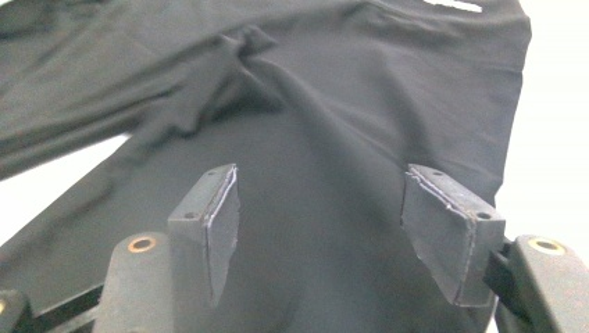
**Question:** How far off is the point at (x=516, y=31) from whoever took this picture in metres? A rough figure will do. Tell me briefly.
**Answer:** 0.25 m from the camera.

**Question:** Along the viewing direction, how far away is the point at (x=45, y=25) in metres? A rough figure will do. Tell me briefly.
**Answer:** Depth: 0.25 m.

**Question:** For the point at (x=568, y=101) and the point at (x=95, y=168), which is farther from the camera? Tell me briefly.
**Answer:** The point at (x=568, y=101) is the farther one.

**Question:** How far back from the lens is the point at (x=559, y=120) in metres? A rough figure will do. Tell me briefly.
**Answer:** Close to 0.20 m.

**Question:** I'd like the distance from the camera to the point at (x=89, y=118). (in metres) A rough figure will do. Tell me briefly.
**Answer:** Depth: 0.19 m.

